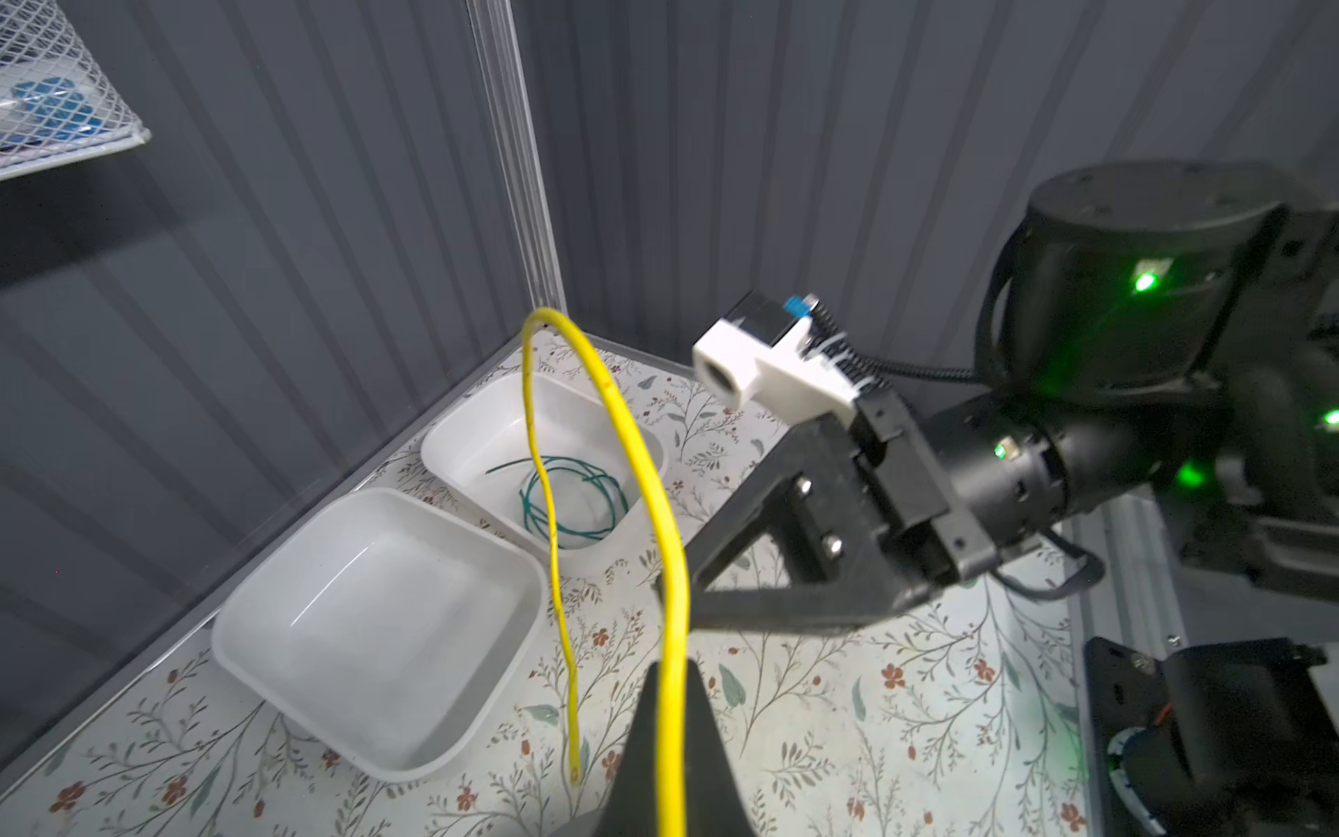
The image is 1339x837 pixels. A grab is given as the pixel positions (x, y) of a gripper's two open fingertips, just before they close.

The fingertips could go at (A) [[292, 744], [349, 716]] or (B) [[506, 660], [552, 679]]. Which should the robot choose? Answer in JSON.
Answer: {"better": "B", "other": "off_balance"}

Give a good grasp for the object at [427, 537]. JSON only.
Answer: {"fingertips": [[281, 755], [326, 681]]}

